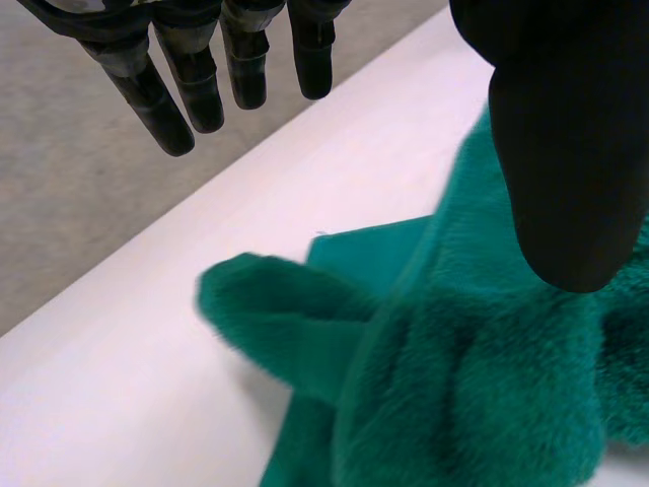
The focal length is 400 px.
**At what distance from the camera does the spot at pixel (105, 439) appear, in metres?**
0.347 metres.

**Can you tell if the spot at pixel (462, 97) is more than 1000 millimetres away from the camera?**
Nope.

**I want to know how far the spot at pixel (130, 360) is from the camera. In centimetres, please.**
40.8 centimetres.

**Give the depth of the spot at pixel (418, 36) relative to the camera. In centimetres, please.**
72.7 centimetres.

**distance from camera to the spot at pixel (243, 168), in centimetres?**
61.6 centimetres.

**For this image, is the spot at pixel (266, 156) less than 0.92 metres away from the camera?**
Yep.

